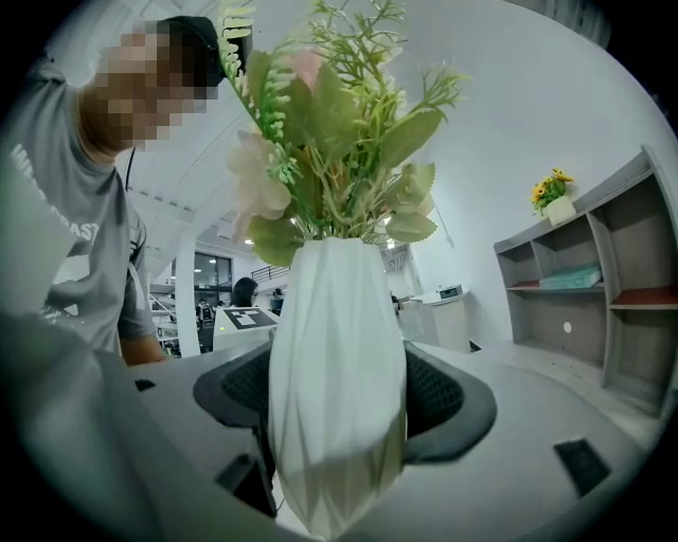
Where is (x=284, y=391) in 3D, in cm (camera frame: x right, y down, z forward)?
(-2.9, 6.4, 6.9)

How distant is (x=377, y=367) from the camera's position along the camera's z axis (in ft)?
0.247

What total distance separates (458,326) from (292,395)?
1460 millimetres

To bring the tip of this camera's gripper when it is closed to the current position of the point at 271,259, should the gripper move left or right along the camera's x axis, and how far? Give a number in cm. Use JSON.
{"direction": "left", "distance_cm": 4.2}

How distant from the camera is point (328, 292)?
0.086m

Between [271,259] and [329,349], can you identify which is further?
[271,259]

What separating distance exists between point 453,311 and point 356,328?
1361mm

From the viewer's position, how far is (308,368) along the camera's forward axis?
73mm

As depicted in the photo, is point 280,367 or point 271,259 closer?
point 280,367

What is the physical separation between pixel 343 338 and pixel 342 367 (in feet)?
0.050

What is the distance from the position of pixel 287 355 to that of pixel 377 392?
5.1 centimetres

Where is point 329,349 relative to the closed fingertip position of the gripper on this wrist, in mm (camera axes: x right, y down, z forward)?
(2, -11, -30)

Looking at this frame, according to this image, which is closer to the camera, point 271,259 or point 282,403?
point 282,403

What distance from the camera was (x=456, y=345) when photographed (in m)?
1.089

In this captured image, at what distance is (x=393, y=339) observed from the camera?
82 millimetres

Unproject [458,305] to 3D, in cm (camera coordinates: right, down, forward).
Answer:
(91.5, 29.3, 105.2)

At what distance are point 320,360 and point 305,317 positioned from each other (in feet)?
0.078

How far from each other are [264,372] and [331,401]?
0.131ft

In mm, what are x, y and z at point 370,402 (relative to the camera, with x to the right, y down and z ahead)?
(16, 69, 67)

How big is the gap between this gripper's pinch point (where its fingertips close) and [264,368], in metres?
0.047

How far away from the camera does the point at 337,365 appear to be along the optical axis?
73 millimetres

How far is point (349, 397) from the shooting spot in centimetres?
6.7

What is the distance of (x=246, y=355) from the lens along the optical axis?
7.1 cm

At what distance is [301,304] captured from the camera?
0.085m
